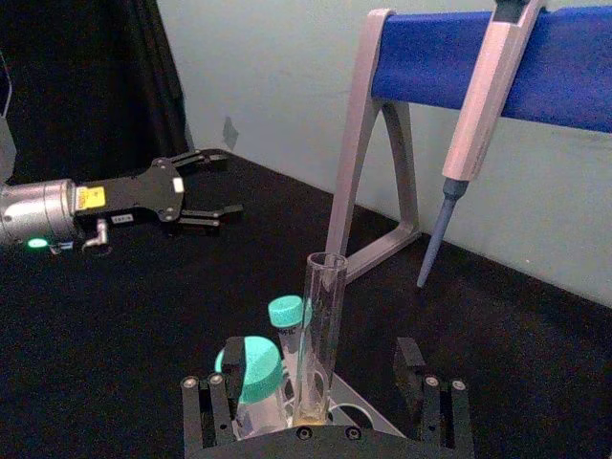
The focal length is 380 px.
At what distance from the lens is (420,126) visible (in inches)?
18.15

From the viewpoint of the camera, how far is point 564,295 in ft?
1.275

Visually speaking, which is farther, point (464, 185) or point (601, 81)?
point (464, 185)

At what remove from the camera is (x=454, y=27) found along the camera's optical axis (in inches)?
10.98

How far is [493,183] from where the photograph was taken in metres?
0.417

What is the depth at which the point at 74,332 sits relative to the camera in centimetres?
39.7

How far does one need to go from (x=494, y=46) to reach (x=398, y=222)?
12.92 inches

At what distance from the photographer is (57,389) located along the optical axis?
336mm

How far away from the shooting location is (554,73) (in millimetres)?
236

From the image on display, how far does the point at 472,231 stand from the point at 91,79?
2.827 ft

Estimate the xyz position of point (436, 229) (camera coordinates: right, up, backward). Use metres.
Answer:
(0.106, 0.000, -0.300)

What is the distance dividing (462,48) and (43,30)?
0.858 meters

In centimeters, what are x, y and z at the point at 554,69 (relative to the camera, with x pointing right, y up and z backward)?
(15.8, 10.2, -23.6)

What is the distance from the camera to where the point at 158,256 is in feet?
1.673

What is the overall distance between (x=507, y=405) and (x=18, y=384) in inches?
16.76

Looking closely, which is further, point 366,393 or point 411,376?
point 366,393

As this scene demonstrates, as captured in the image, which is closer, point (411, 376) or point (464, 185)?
point (411, 376)
